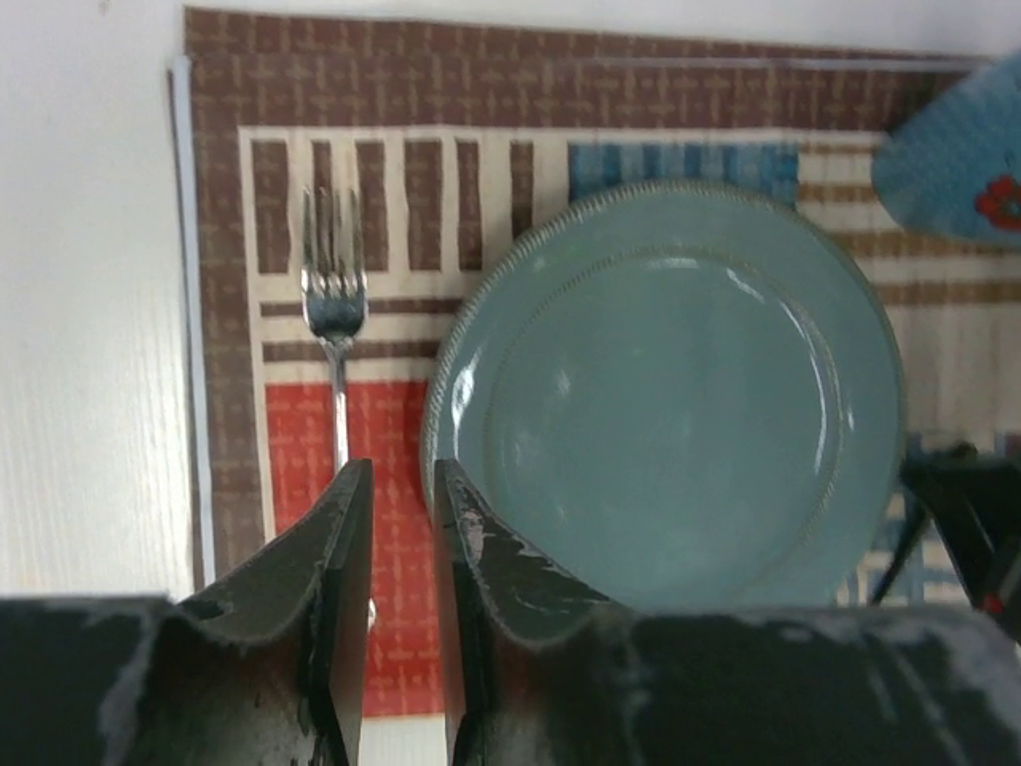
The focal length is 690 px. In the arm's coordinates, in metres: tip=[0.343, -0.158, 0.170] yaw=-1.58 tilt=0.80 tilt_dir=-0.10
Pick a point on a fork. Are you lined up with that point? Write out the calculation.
Fork: at (332, 224)
Spot straight below the gripper: (370, 396)
Error right in the picture ≈ -0.016 m
Error up in the picture ≈ 0.075 m
Picture right, in the arm's axes = (cos(yaw), sin(yaw)) = (cos(-1.58), sin(-1.58)) = (-0.009, -1.000)
Picture up, in the arm's axes = (-sin(yaw), cos(yaw)) = (1.000, -0.009)
Move = error right × picture right + error up × picture up = -0.016 × (-0.009, -1.000) + 0.075 × (1.000, -0.009) = (0.075, 0.015) m
Target = tip + move = (0.343, -0.158) + (0.075, 0.015) = (0.418, -0.143) m
Distance to move = √(0.075² + 0.015²) = 0.076 m
Lined up (within 0.02 m)? 0.076 ≥ 0.02, so no
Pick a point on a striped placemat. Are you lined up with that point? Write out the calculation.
Striped placemat: at (473, 134)
Spot straight below the gripper: (370, 396)
Error right in the picture ≈ 0.044 m
Error up in the picture ≈ 0.112 m
Picture right, in the arm's axes = (cos(yaw), sin(yaw)) = (cos(-1.58), sin(-1.58)) = (-0.009, -1.000)
Picture up, in the arm's axes = (-sin(yaw), cos(yaw)) = (1.000, -0.009)
Move = error right × picture right + error up × picture up = 0.044 × (-0.009, -1.000) + 0.112 × (1.000, -0.009) = (0.112, -0.045) m
Target = tip + move = (0.343, -0.158) + (0.112, -0.045) = (0.455, -0.203) m
Distance to move = √(0.112² + (-0.045)²) = 0.121 m
Lined up (within 0.02 m)? 0.121 ≥ 0.02, so no
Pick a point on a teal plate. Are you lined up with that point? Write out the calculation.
Teal plate: at (666, 407)
Spot straight below the gripper: (370, 396)
Error right in the picture ≈ 0.134 m
Error up in the picture ≈ -0.006 m
Picture right, in the arm's axes = (cos(yaw), sin(yaw)) = (cos(-1.58), sin(-1.58)) = (-0.009, -1.000)
Picture up, in the arm's axes = (-sin(yaw), cos(yaw)) = (1.000, -0.009)
Move = error right × picture right + error up × picture up = 0.134 × (-0.009, -1.000) + (-0.006) × (1.000, -0.009) = (-0.007, -0.134) m
Target = tip + move = (0.343, -0.158) + (-0.007, -0.134) = (0.336, -0.292) m
Distance to move = √((-0.007)² + (-0.134)²) = 0.134 m
Lined up (within 0.02 m)? 0.134 ≥ 0.02, so no
